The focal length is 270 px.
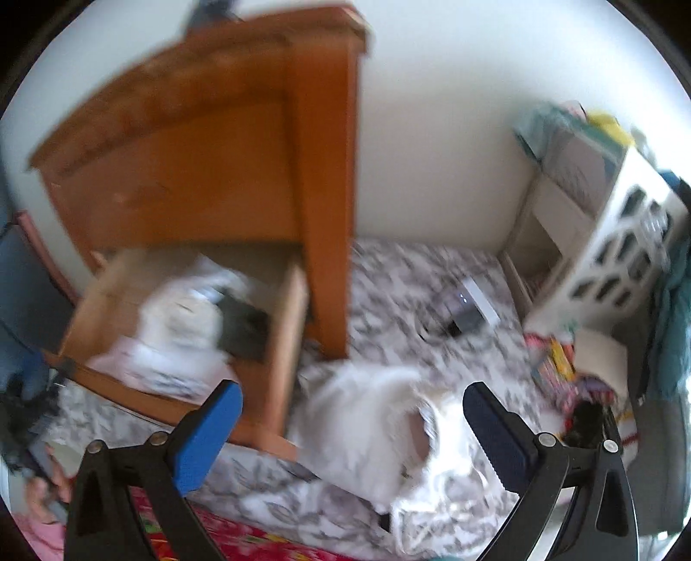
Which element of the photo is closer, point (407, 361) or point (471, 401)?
point (471, 401)

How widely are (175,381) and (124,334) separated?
21.5 centimetres

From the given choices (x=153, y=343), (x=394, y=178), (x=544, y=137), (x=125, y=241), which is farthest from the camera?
(x=394, y=178)

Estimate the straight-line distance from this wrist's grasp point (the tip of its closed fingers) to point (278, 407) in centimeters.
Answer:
12.2

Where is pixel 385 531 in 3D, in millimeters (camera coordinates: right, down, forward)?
(54, 347, 291)

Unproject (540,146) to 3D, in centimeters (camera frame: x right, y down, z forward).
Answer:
(37.8, -31.2, 35.4)

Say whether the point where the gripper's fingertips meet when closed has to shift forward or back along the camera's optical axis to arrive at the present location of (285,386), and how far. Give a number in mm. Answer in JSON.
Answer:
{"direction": "forward", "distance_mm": 111}

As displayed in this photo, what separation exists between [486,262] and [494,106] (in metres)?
0.409

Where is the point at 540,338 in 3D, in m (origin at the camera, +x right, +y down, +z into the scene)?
(0.444, 0.080, 0.499)

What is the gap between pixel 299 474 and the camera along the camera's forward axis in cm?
35.1

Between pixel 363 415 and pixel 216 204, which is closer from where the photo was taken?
pixel 216 204

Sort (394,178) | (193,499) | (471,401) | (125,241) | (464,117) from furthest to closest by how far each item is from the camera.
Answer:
(394,178) → (464,117) → (193,499) → (125,241) → (471,401)

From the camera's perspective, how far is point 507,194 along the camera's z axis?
544mm

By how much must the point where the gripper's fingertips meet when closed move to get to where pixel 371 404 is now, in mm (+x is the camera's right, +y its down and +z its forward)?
(29, 107, 231)

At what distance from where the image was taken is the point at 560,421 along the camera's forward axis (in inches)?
15.19

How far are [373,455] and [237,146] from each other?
1.273 feet

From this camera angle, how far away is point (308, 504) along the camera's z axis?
32.1 centimetres

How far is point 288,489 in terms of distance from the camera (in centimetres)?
33.4

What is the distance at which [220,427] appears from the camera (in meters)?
0.085

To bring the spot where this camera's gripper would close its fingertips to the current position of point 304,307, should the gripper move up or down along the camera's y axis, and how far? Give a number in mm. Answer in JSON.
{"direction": "up", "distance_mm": 32}

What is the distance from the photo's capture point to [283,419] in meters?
0.236

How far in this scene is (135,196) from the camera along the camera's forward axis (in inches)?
8.31

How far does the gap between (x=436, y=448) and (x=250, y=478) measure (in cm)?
29.3

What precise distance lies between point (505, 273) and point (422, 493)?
1.941 feet

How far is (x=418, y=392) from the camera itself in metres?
0.357

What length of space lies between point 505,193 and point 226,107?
25.14 inches

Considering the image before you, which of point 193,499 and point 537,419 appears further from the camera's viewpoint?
point 537,419
